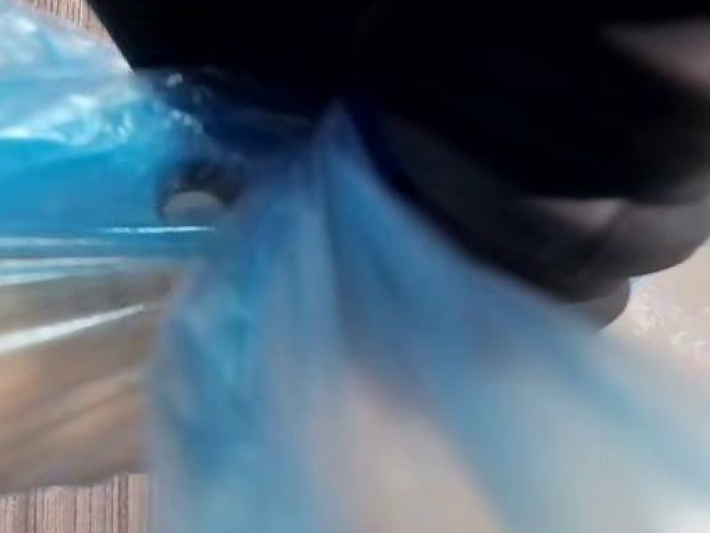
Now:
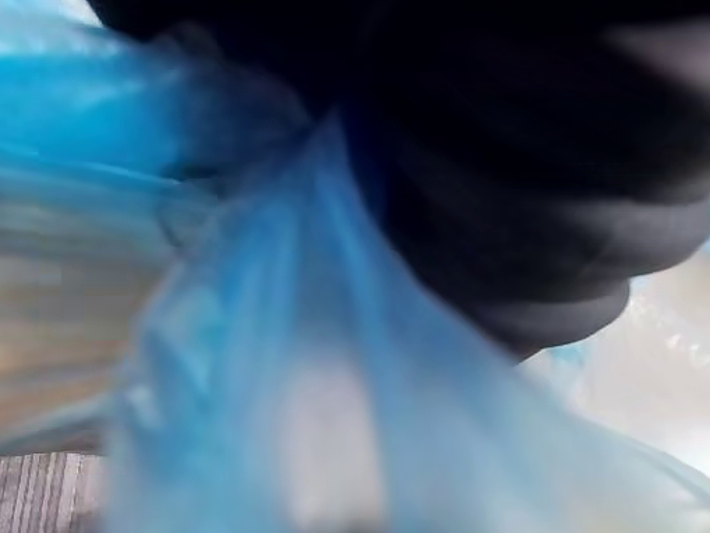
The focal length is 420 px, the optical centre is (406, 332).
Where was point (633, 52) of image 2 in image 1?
on the gripper
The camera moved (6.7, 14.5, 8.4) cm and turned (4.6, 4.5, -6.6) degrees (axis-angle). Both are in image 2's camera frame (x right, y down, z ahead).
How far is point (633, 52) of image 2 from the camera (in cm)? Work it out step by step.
Match in image 1: it moves with the camera, so can't triangulate
Estimated depth: about 4.6 cm
